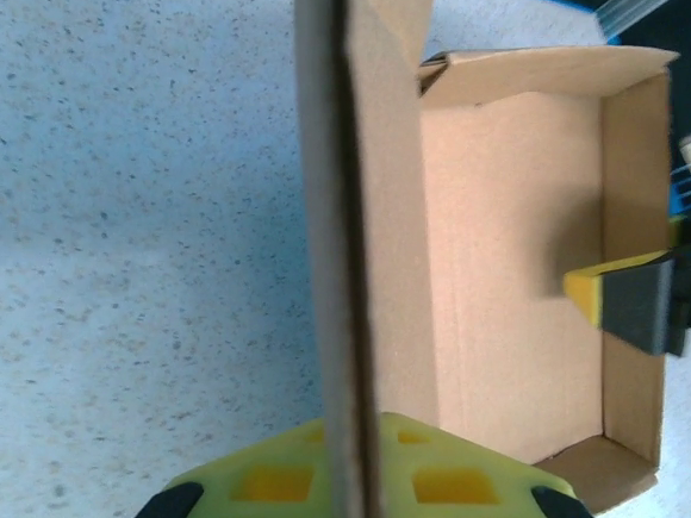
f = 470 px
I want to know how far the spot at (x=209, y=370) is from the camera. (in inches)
10.6 in
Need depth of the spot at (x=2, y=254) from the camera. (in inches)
9.3 in
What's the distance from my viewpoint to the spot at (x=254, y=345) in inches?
11.3 in
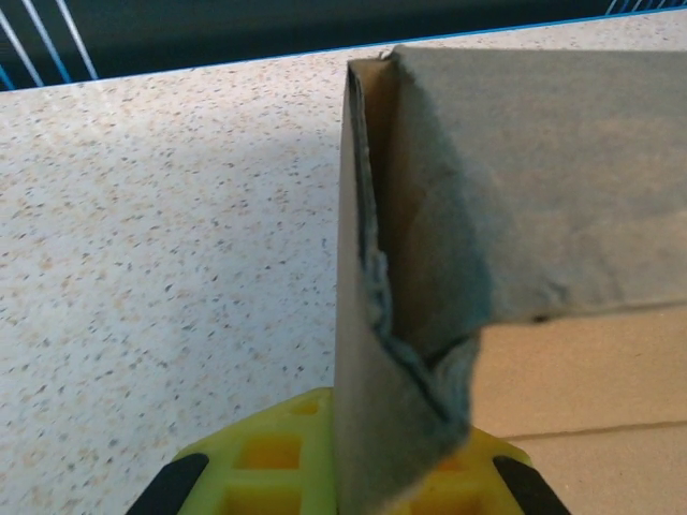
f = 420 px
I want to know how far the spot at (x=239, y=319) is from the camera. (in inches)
8.3 in
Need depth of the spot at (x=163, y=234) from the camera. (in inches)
9.1 in
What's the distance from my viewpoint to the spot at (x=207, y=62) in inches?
13.2 in
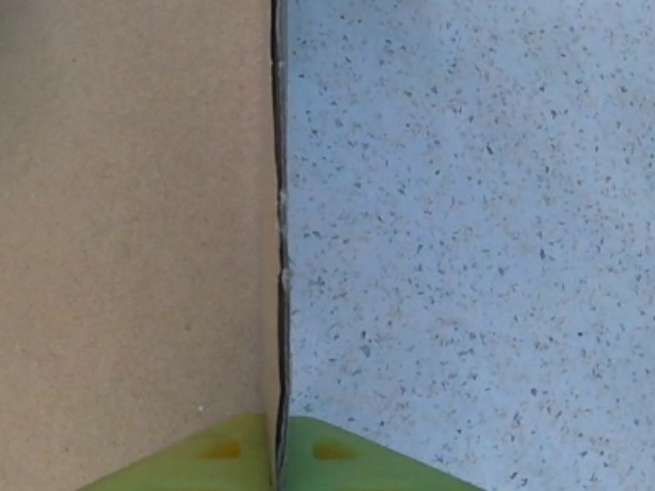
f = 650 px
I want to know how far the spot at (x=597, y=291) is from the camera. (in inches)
13.5 in
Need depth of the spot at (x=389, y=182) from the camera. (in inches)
11.8 in
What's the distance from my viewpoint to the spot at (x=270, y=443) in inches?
3.2 in
